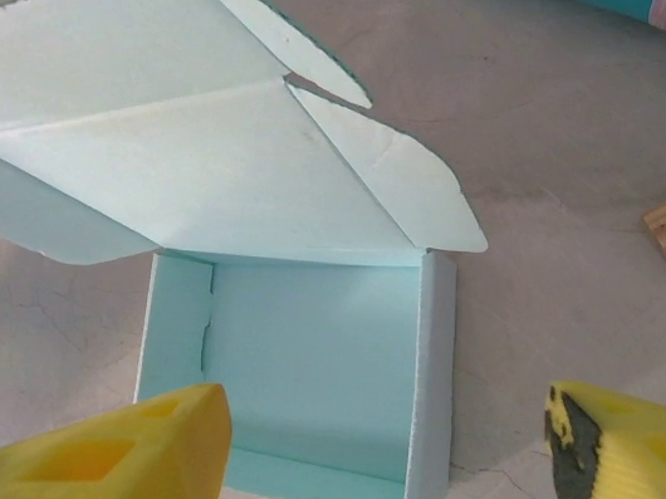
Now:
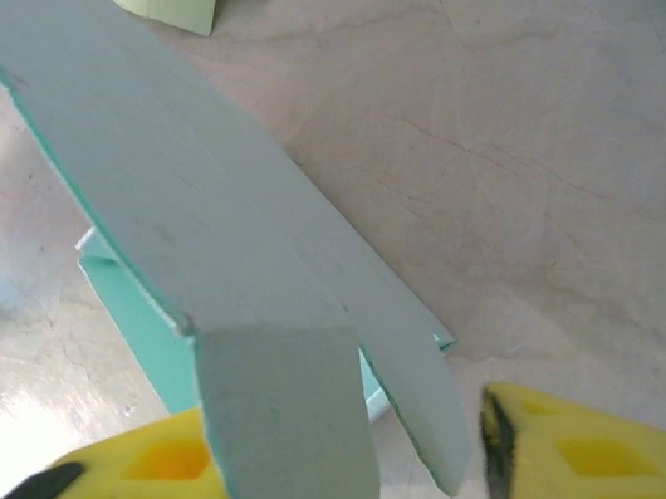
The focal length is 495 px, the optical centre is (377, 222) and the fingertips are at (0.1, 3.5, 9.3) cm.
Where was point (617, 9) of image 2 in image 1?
out of view
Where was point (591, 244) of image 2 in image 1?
[459, 155]
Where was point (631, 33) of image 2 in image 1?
[423, 4]
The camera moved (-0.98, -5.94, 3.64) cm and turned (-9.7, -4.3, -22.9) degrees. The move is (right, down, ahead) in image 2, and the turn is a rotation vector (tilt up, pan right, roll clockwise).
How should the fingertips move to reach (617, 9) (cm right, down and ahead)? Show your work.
Same point in image 1: out of view, so can't triangulate
Depth ≈ 21.1 cm
Right of the camera = (x - centre x) * depth / focal length = (617 - 377) * 21.1 / 495 = 10.2 cm
Down from the camera = (y - centre y) * depth / focal length = (9 - 222) * 21.1 / 495 = -9.1 cm
From the fingertips = (right, down, depth) - fingertips = (10.2, -9.1, 21.1) - (0.1, 3.5, 9.3) = (10.1, -12.6, 11.8) cm
Between the fingers? no
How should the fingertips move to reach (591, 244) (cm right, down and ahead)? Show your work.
Same point in image 1: (459, 155)
Lens distortion: small
Without the rotation = (459, 155) rotated by (9.7, 4.3, 22.9) degrees = (538, 115)
Parallax in y = 115 - 244 = -129 px
Pixels from centre = 115 - 222 = -107 px
Depth = (focal length * move down - pixels from centre * move ahead) / parallax = (495 * (-5.94) - (-107) * 3.64) / (-129) = (-2940.3 - (-389.48)) / (-129) = -2550.82 / (-129) = 19.8 cm
Right of the camera = (x - centre x) * depth / focal length = (591 - 377) * 19.8 / 495 = 8.6 cm
Down from the camera = (y - centre y) * depth / focal length = (244 - 222) * 19.8 / 495 = 0.9 cm
From the fingertips = (right, down, depth) - fingertips = (8.6, 0.9, 19.8) - (0.1, 3.5, 9.3) = (8.5, -2.6, 10.5) cm
Between the fingers? no
